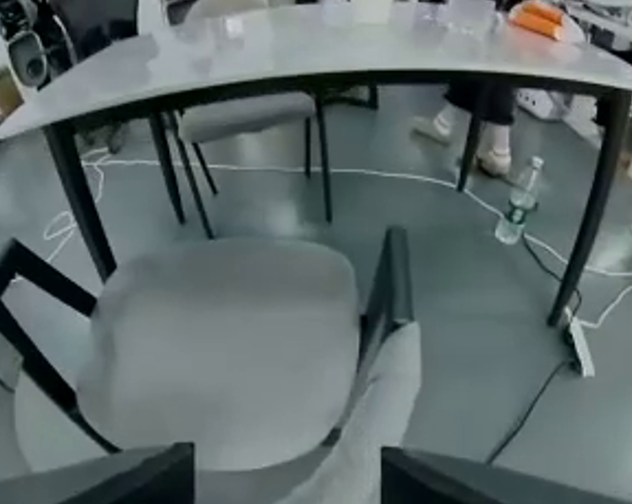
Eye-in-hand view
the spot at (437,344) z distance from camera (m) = 0.871
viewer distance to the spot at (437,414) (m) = 0.733
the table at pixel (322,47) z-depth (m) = 0.415
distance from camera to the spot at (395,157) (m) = 1.583
